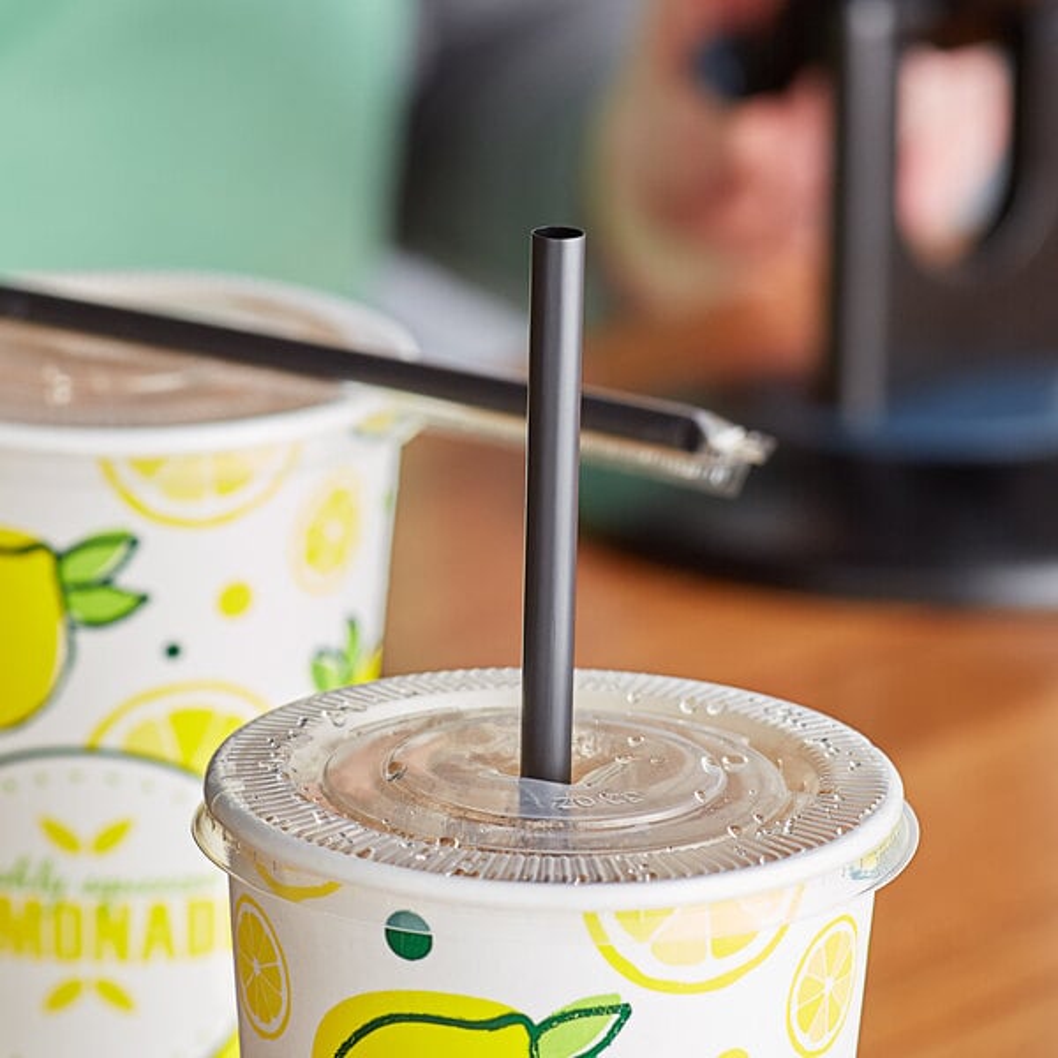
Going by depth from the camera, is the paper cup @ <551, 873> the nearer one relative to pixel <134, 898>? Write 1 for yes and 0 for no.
1
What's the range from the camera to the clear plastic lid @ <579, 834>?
The depth is 45.8 centimeters.
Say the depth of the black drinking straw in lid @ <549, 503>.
The black drinking straw in lid @ <549, 503> sits about 46.4 centimeters away.
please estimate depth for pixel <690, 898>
I'd estimate 43.8 centimeters.
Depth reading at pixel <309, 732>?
Its depth is about 48.9 centimeters.
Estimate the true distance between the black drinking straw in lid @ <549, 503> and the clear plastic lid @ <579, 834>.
Close to 4.5 centimeters.
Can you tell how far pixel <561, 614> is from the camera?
It's roughly 46.9 centimeters from the lens.
